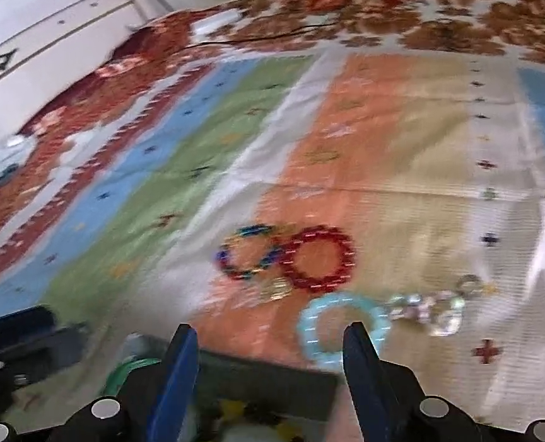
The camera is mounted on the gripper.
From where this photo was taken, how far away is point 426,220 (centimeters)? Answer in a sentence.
The depth of point 426,220 is 34.6 centimeters.
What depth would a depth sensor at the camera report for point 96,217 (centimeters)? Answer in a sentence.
Measured from the camera, point 96,217 is 47.1 centimeters away.
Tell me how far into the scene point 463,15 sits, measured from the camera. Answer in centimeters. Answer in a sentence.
Relative to the camera, point 463,15 sits at a depth of 74.5 centimeters.
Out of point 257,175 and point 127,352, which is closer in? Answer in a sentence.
In this photo, of point 257,175 and point 127,352, the one closer to the camera is point 127,352.
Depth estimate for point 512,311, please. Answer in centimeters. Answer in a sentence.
The camera is separated from point 512,311 by 25.3 centimeters.
